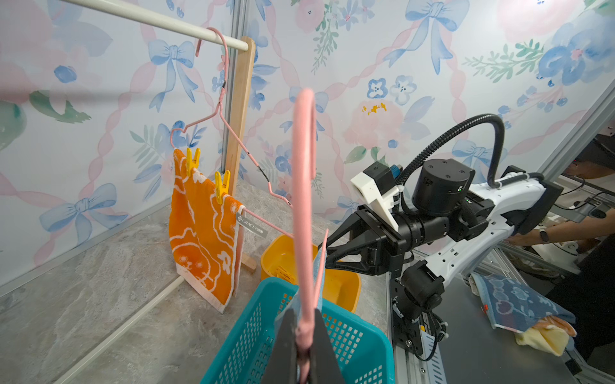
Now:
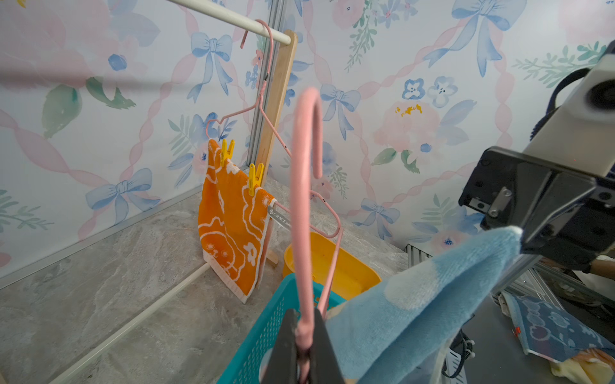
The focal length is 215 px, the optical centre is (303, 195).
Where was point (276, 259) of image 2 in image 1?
[254, 264]
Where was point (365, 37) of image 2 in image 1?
[328, 40]
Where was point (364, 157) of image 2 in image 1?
[337, 156]
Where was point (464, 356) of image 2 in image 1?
[439, 338]
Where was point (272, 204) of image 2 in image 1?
[240, 210]
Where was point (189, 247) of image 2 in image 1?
[161, 261]
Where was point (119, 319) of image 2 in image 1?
[85, 345]
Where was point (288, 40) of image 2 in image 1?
[245, 47]
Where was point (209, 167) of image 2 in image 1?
[177, 177]
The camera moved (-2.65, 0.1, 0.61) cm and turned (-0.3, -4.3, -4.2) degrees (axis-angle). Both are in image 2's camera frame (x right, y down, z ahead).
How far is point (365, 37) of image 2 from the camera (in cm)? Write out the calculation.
Match in image 1: (328, 40)
Lens distortion: small, but non-square pixels can throw off triangulation
Depth by eye ≈ 64.0 cm
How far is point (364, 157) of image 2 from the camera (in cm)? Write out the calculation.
Match in image 1: (337, 156)
Lens distortion: small
Without the rotation = (337, 156) rotated by (0.3, 4.3, 4.2) degrees = (357, 157)
Shift in x = 357 - 364 = -7 px, too small to triangulate
Depth by eye ≈ 77.3 cm
